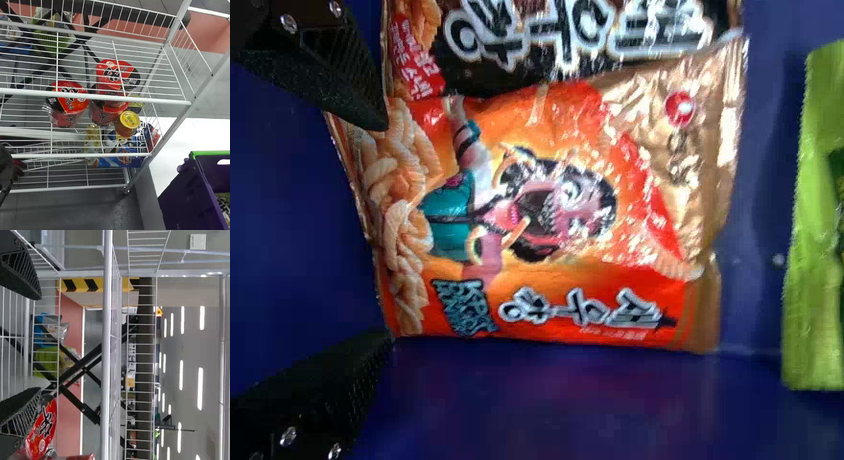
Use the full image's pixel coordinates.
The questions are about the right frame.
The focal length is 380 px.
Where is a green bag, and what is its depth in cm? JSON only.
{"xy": [815, 230], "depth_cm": 17.8}
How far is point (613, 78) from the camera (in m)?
0.177
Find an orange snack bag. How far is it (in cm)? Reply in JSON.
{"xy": [547, 221], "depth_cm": 19.4}
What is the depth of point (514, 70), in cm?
20.2
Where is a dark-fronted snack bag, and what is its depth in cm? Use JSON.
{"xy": [575, 29], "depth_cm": 18.6}
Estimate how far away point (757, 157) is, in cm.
20.7
